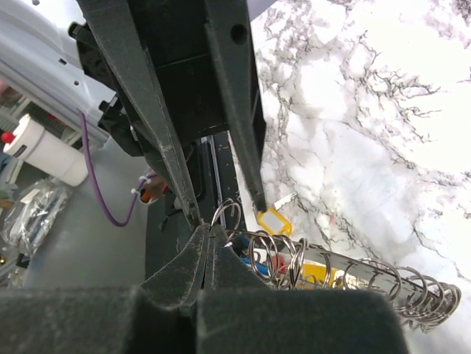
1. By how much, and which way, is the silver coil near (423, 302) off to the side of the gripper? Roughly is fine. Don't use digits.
right by one hundred thirty-four millimetres
